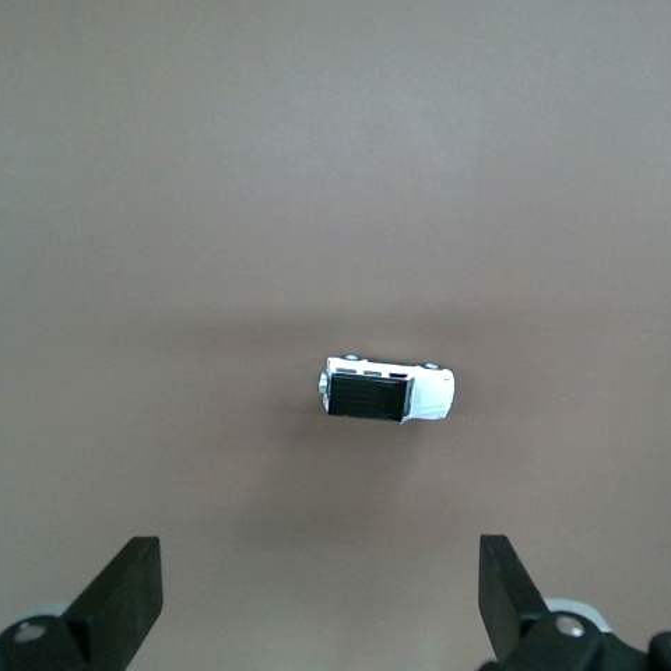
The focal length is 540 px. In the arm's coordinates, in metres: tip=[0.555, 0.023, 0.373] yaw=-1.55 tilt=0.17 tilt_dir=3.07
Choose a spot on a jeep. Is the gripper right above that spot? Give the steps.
Jeep: pixel (385, 392)
Going straight down, the gripper lands at: (350, 305)
Gap right in the picture ≈ 0.032 m
Gap up in the picture ≈ -0.072 m
Picture right, in the arm's axes = (cos(yaw), sin(yaw)) = (cos(-1.55), sin(-1.55)) = (0.021, -1.000)
Picture up, in the arm's axes = (-sin(yaw), cos(yaw)) = (1.000, 0.021)
Move = gap right · picture right + gap up · picture up = 0.032 · (0.021, -1.000) + (-0.072) · (1.000, 0.021) = (-0.071, -0.034) m
Target = tip + move = (0.555, 0.023) + (-0.071, -0.034) = (0.484, -0.011) m
Distance to move = √((-0.071)² + (-0.034)²) = 0.079 m
Lined up (within 0.02 m)? 0.079 ≥ 0.02, so no
